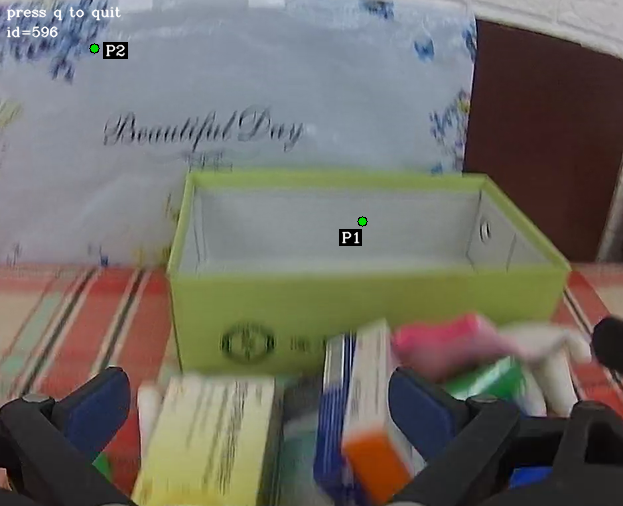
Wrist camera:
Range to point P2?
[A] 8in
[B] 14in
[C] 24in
[B]
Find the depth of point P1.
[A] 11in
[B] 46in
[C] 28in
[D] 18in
[D]
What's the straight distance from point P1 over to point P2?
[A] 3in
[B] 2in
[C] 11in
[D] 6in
[C]
